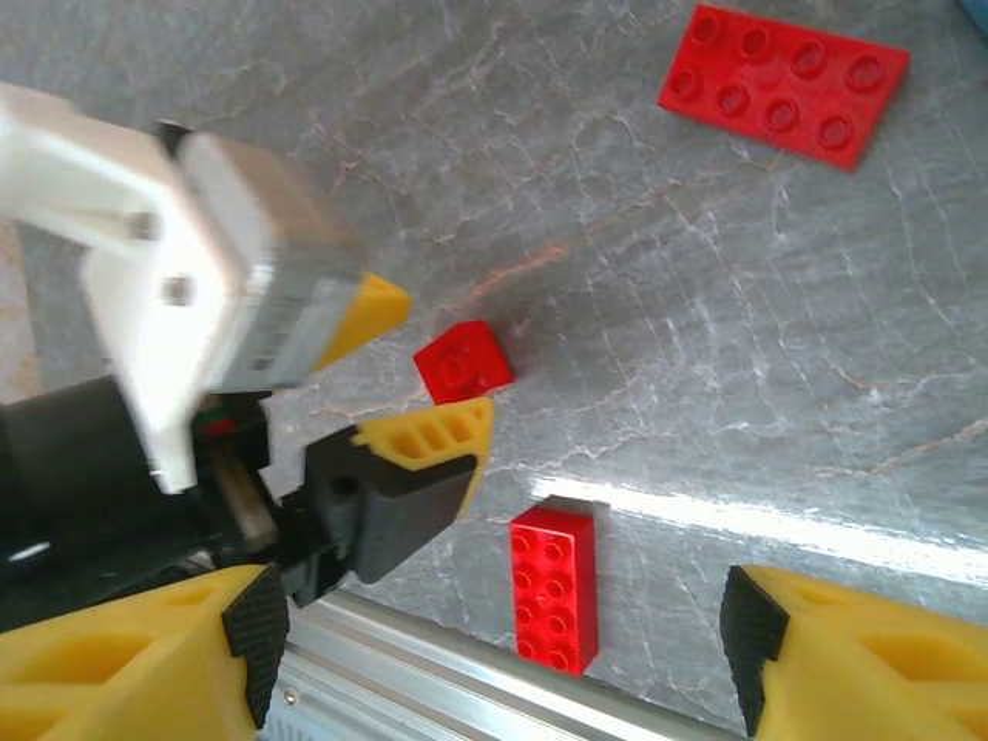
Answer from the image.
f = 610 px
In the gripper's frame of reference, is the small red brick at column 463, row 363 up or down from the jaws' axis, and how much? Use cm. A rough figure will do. down: 4 centimeters
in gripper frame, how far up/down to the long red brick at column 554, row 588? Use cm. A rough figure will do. down: 12 centimeters
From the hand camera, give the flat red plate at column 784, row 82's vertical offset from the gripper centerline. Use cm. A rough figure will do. up: 7 centimeters
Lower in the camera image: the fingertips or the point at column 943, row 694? the point at column 943, row 694
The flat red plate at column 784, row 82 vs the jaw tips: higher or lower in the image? higher
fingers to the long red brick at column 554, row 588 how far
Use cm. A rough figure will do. 17 centimeters
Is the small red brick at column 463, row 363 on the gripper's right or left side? left
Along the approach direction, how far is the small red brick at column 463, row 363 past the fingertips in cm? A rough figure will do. 16 centimeters
